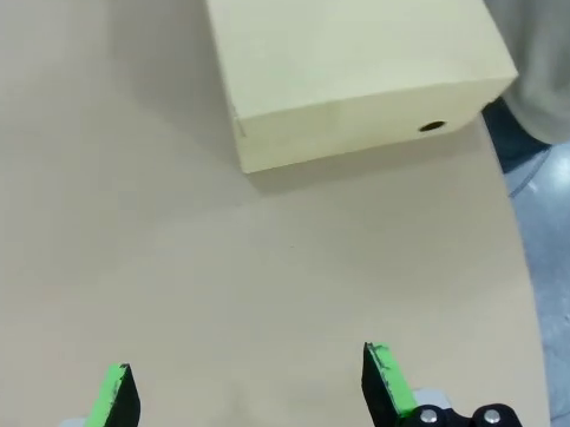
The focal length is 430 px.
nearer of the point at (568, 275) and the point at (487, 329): the point at (487, 329)
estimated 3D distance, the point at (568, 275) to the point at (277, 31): 146 cm
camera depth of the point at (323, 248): 37 cm
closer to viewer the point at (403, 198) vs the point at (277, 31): the point at (277, 31)
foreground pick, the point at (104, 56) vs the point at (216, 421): the point at (216, 421)
